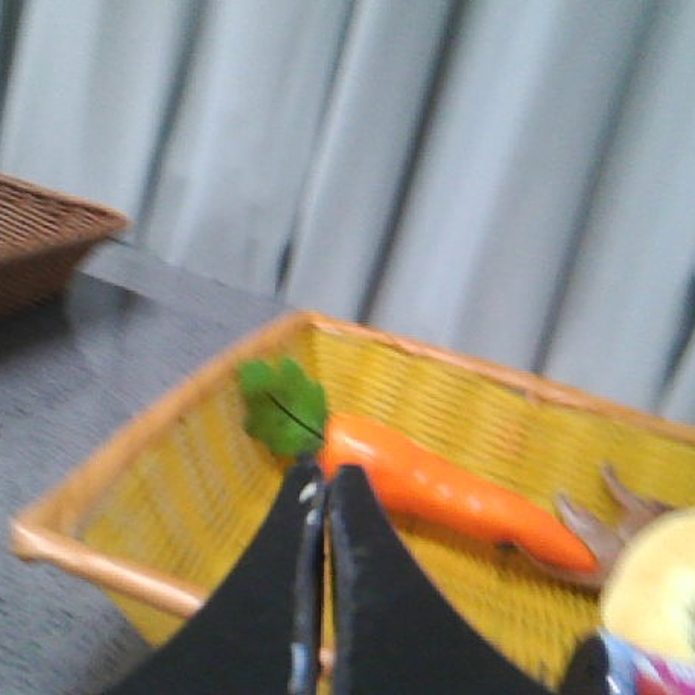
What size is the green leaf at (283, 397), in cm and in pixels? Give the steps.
Real size ≈ 4.9 cm
Endpoints: (280, 359), (288, 455)
Size in the image = √((288 − 280)² + (455 − 359)²) = 96 px
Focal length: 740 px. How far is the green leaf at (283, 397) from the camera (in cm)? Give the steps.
Depth = focal length × real size ÷ size in the image = 740 × 4.9 ÷ 96 = 37.8 cm
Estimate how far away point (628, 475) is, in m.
0.422
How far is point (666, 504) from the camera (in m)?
0.389
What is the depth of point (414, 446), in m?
0.376
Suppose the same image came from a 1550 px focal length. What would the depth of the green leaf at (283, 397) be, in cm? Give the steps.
Depth = focal length × real size ÷ size in the image = 1550 × 4.9 ÷ 96 = 79.1 cm
